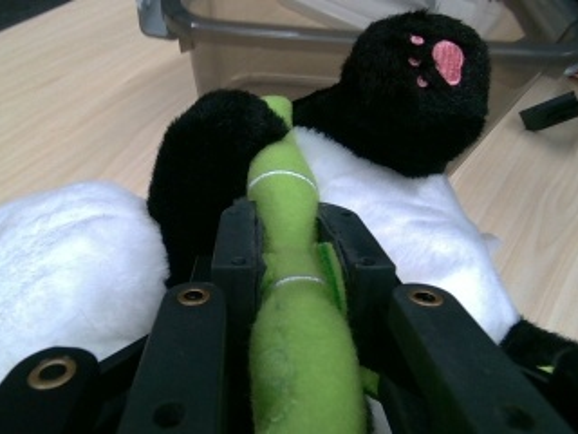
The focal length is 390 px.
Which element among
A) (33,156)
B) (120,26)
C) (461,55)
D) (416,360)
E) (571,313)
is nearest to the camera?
(416,360)

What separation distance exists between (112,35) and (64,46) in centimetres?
5.1

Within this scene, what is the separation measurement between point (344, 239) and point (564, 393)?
0.151ft

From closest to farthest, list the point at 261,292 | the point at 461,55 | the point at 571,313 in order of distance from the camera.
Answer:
the point at 261,292 → the point at 461,55 → the point at 571,313

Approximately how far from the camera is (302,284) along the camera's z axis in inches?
3.31

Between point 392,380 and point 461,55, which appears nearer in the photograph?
point 392,380

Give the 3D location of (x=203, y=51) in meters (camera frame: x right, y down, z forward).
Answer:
(-0.049, -0.094, 0.220)

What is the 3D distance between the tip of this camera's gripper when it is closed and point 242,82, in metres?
0.159

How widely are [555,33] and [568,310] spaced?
173 mm

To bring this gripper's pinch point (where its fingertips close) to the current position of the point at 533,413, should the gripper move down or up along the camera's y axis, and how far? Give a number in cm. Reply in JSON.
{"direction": "down", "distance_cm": 1.7}

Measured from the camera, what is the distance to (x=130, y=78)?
0.367 meters

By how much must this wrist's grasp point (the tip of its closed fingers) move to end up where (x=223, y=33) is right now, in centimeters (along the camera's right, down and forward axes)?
(-3.3, -10.1, 8.4)

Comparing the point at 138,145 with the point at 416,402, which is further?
the point at 138,145

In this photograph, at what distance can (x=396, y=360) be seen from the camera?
0.248 feet

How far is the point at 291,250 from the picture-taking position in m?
0.097

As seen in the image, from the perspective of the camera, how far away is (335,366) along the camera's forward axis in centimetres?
6.9

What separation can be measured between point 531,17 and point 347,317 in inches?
11.24

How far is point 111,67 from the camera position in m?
0.374

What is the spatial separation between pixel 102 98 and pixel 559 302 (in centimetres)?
39.4

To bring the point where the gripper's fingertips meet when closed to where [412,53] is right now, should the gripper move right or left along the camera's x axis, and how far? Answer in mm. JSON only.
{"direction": "right", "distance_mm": 36}

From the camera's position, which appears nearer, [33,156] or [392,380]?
[392,380]

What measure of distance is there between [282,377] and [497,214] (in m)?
0.296

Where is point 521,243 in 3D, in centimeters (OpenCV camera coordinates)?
(16.8, 1.9, 30.0)

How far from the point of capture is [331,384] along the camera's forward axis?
0.216 feet

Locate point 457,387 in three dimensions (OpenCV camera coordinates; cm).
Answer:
(2.2, 2.3, 5.4)

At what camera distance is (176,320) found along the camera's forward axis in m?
0.065

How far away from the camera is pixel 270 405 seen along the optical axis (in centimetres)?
6.4
